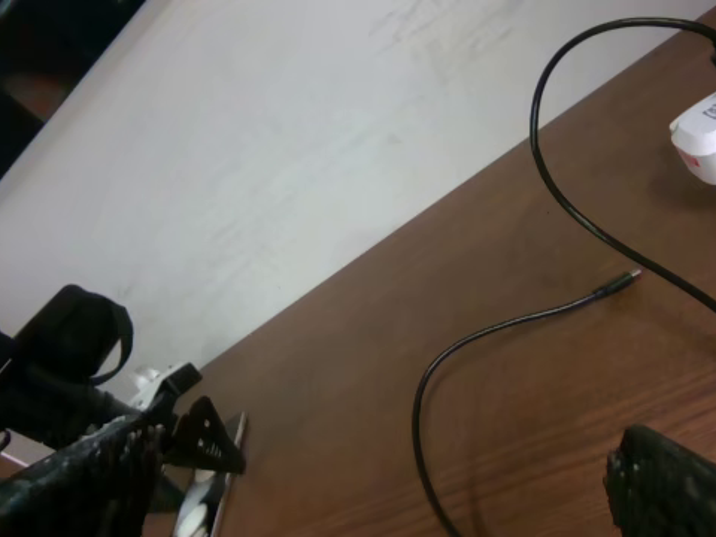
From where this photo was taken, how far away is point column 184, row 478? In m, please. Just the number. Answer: 0.537
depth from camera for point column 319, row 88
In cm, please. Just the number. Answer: 55.9
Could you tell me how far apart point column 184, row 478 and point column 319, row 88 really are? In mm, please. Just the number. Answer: 459
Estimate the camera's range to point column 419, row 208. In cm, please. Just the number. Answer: 63.1
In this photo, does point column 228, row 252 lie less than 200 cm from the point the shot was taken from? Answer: yes
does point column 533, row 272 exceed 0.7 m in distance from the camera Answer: no
